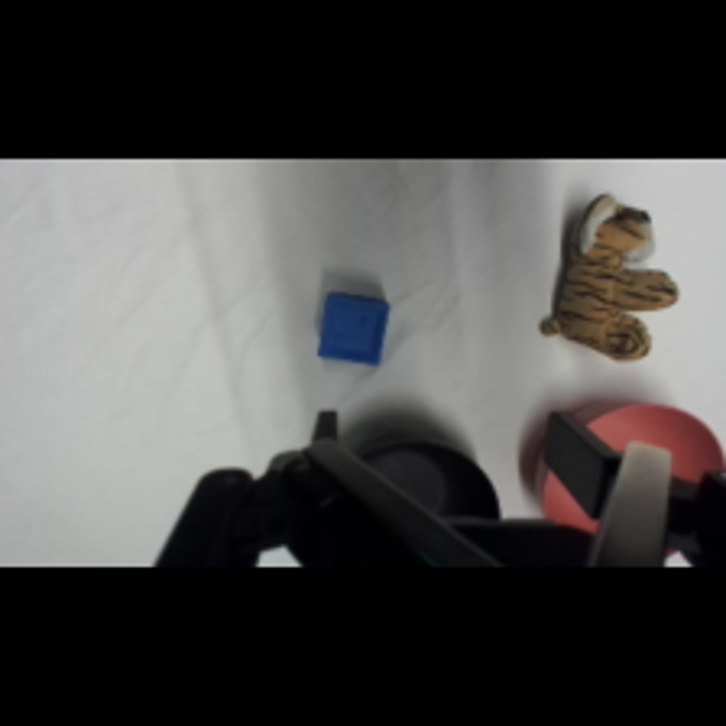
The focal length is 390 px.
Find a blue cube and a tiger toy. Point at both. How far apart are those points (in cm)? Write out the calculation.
Blue cube: at (354, 328), depth ≈ 34.8 cm
Tiger toy: at (594, 296), depth ≈ 33.9 cm
Difference across the image ≈ 21.0 cm
Depth difference = 34.8 - 33.9 = 0.9 cm
Straight-line distance = √(difference across the image² + depth difference²) = √(21.0² + 0.9²) = 21.0 cm
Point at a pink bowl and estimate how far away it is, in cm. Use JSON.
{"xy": [695, 448], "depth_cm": 38.6}
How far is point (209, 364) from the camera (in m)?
0.396
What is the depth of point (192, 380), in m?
0.399
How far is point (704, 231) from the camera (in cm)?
38.0
